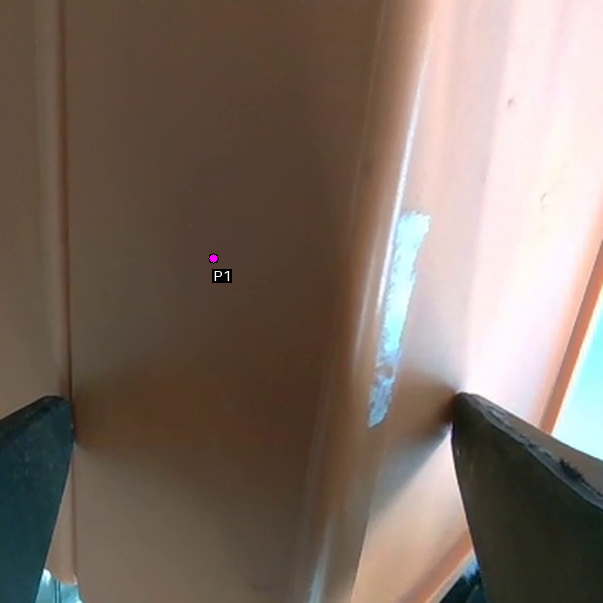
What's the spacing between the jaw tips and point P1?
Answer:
Approximately 5.3 cm.
